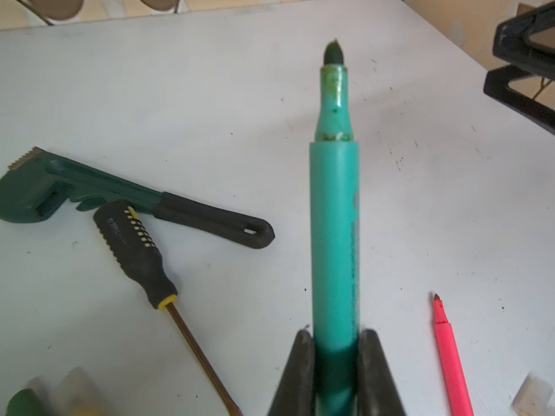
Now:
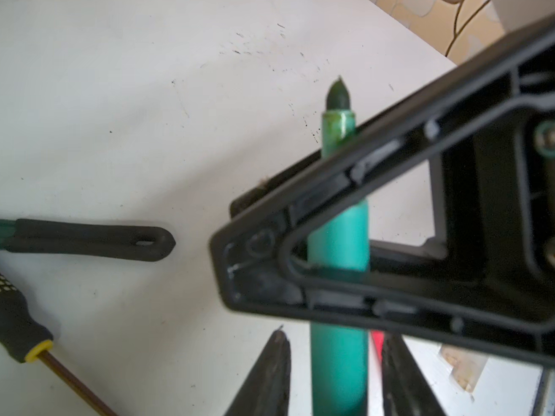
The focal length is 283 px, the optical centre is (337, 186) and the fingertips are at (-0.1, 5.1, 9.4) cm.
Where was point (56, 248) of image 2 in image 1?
[186, 221]
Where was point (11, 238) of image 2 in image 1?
[158, 206]
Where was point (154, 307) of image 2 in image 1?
[252, 288]
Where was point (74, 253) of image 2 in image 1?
[199, 228]
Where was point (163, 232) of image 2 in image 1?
[267, 225]
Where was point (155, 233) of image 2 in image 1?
[261, 224]
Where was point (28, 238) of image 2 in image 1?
[168, 208]
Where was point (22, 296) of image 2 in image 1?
[160, 255]
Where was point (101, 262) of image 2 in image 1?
[216, 240]
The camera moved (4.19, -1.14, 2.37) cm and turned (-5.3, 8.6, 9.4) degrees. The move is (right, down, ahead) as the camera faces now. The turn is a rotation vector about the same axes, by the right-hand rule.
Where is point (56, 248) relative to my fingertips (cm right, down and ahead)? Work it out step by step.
In image 1: (186, 221)
Lens distortion: small
Corrected for the turn = (186, 221) rotated by (5.3, -8.6, -9.4) degrees = (135, 227)
Shift in x = 135 - 56 = 79 px
Pixels from centre = 135 - 337 = -202 px
Depth = (focal length * move right - pixels from centre * move ahead) / shift = (283 * 4.19 - (-202) * 2.37) / 79 = (1185.77 - (-478.74)) / 79 = 1664.51 / 79 = 21.1 cm
Right of the camera: about -21.0 cm
Down from the camera: about 4.4 cm
Offset = (right, down, depth) - fingertips = (-21.0, 4.4, 21.1) - (-0.1, 5.1, 9.4) = (-20.9, -0.7, 11.7) cm
Is that point where the fingertips would close? no
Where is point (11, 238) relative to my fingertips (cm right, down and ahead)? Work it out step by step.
In image 1: (158, 206)
Lens distortion: small
Corrected for the turn = (158, 206) rotated by (5.3, -8.6, -9.4) degrees = (98, 216)
Shift in x = 98 - 11 = 87 px
Pixels from centre = 98 - 337 = -239 px
Depth = (focal length * move right - pixels from centre * move ahead) / shift = (283 * 4.19 - (-239) * 2.37) / 87 = (1185.77 - (-566.43)) / 87 = 1752.2 / 87 = 20.1 cm
Right of the camera: about -23.2 cm
Down from the camera: about 3.5 cm
Offset = (right, down, depth) - fingertips = (-23.2, 3.5, 20.1) - (-0.1, 5.1, 9.4) = (-23.1, -1.6, 10.7) cm
Is that point where the fingertips would close? no
